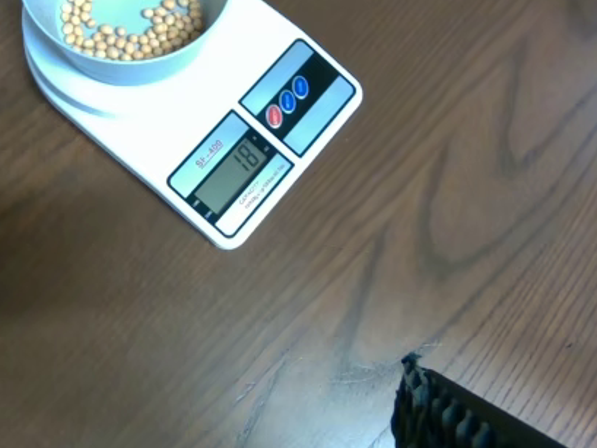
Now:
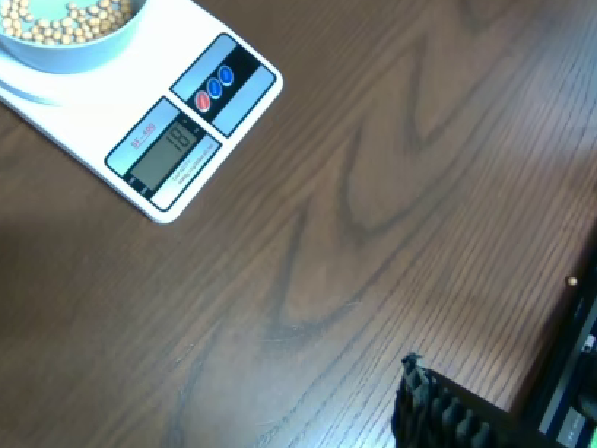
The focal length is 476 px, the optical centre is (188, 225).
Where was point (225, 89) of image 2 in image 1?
[299, 103]
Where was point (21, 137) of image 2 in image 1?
[78, 150]
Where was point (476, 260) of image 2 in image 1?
[574, 301]
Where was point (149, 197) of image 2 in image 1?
[214, 222]
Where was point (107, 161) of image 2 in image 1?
[169, 181]
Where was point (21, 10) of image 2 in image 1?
[83, 15]
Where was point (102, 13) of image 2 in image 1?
[170, 18]
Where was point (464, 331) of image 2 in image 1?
[558, 383]
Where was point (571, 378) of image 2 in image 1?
out of view
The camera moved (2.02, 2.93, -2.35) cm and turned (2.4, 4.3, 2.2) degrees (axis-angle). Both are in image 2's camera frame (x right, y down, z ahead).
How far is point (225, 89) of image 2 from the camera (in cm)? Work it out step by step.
Same point in image 1: (299, 103)
Lens distortion: small
With the camera's turn undone = (299, 103) rotated by (-2.4, -4.3, -2.2) degrees = (257, 122)
Parallax in y = 122 - 89 = 33 px
Pixels from centre = 122 - 225 = -103 px
Depth = (focal length * move down - pixels from centre * move ahead) / parallax = (476 * 2.93 - (-103) * (-2.35)) / 33 = (1394.68 - 242.05) / 33 = 1152.63 / 33 = 34.9 cm
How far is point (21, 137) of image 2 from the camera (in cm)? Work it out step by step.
Same point in image 1: (78, 150)
Lens distortion: small
With the camera's turn undone = (78, 150) rotated by (-2.4, -4.3, -2.2) degrees = (38, 174)
Parallax in y = 174 - 137 = 37 px
Pixels from centre = 174 - 225 = -51 px
Depth = (focal length * move down - pixels from centre * move ahead) / parallax = (476 * 2.93 - (-51) * (-2.35)) / 37 = (1394.68 - 119.85) / 37 = 1274.83 / 37 = 34.5 cm
